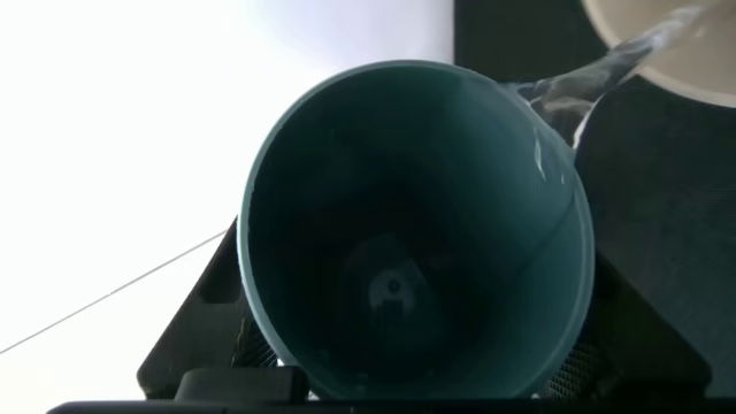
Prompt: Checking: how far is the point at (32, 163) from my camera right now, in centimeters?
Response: 38.7 centimeters

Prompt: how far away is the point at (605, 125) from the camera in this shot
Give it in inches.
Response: 8.5 inches

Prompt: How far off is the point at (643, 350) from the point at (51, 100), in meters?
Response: 0.493 meters

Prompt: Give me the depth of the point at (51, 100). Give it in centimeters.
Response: 37.2 centimeters

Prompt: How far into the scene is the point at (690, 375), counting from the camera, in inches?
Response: 2.5 inches

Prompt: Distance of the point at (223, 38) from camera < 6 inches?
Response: No

